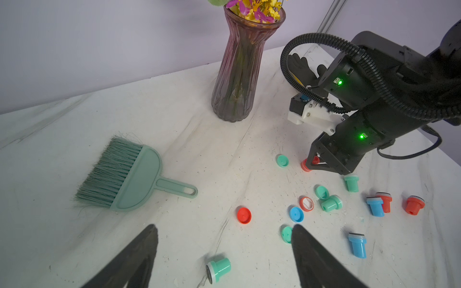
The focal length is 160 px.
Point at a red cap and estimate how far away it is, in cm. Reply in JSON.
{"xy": [415, 203], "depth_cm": 34.8}
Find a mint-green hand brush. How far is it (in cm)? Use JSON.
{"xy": [120, 183], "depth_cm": 28.9}
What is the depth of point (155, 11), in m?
0.357
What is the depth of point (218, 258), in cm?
26.6
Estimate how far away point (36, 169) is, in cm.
28.7
